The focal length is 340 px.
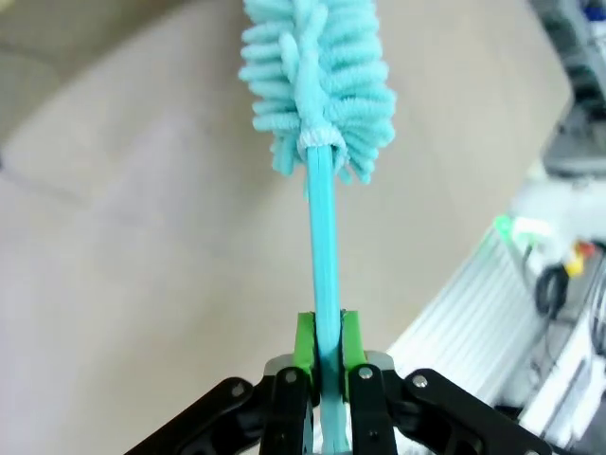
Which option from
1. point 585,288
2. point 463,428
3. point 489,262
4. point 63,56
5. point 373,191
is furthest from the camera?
point 585,288

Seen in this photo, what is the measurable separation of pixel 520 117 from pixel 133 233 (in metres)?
0.524

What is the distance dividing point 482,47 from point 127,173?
474 mm

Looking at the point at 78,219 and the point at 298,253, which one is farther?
the point at 298,253

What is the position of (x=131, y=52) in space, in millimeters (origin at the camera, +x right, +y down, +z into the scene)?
(-153, -157, 241)

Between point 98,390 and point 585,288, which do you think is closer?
point 98,390

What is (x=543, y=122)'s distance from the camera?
45.8cm

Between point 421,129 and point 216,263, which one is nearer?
point 216,263

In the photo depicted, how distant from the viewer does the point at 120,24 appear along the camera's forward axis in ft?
0.769

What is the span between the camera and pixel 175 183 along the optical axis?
265mm

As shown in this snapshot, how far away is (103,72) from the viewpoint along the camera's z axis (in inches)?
9.20

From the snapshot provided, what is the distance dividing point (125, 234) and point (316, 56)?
213 mm

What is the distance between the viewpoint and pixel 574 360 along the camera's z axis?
633 mm

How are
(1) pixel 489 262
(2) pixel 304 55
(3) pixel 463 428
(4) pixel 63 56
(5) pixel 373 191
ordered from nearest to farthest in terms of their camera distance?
(3) pixel 463 428 → (2) pixel 304 55 → (4) pixel 63 56 → (5) pixel 373 191 → (1) pixel 489 262

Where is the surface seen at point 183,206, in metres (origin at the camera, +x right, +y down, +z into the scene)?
(-0.102, -0.023, 0.268)

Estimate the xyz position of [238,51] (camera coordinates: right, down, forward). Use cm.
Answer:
(-6.3, -16.4, 27.6)

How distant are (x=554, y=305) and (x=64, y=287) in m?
0.968

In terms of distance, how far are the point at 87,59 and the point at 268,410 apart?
0.303 m

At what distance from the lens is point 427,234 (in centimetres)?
36.3

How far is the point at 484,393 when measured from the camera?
0.646m

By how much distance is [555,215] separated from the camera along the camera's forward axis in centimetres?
52.5

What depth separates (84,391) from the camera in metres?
0.238

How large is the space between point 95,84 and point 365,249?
0.292 metres
